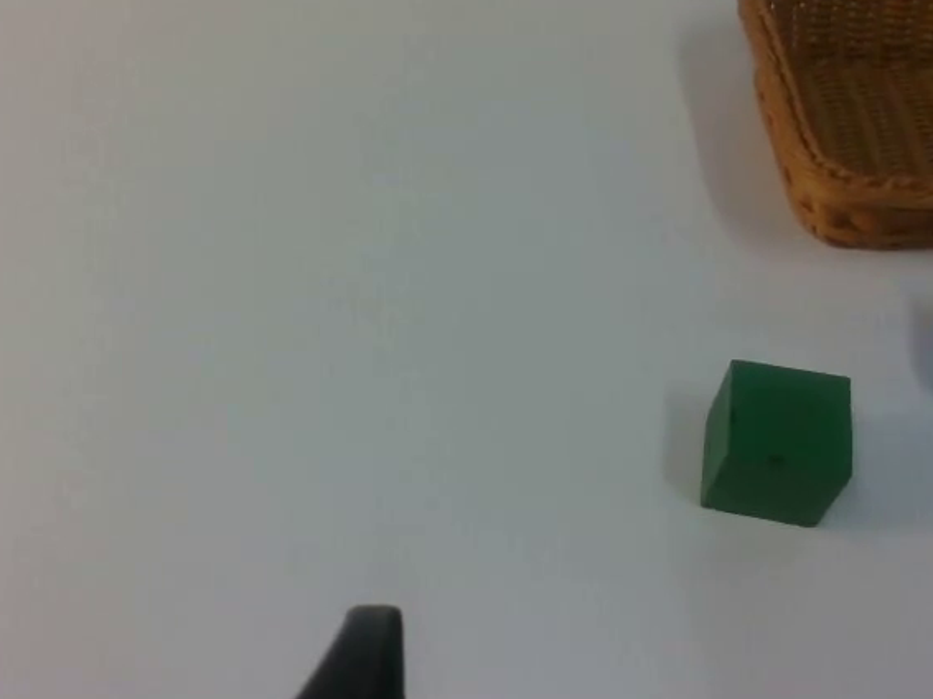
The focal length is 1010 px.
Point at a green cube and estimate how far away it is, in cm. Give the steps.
Pixel: (778, 447)
Opposite edges: (768, 518), (791, 370)
Span in pixels = sqrt((791 - 768)^2 + (518 - 370)^2) = 150 px
True span: about 6.5 cm
Distance = focal length * true span / span in pixels = 1010 * 6.5 / 150 = 43.8 cm
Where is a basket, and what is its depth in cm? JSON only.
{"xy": [851, 55], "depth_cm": 60.5}
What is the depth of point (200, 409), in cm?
47.4
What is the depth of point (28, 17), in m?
0.643
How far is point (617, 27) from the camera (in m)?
0.644
